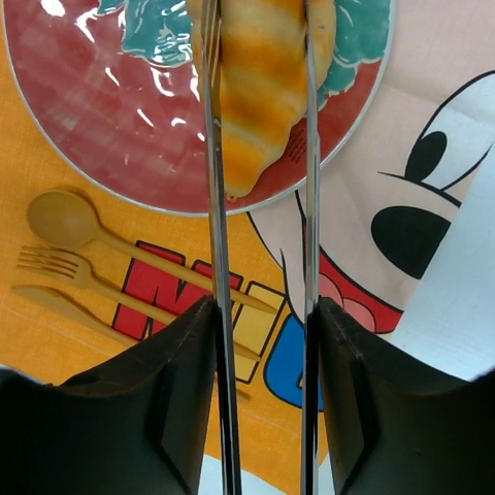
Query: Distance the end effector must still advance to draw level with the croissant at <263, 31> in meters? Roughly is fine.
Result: 0.11 m.
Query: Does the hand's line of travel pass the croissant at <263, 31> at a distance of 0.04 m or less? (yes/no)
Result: No.
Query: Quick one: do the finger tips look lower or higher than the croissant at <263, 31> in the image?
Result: Lower.
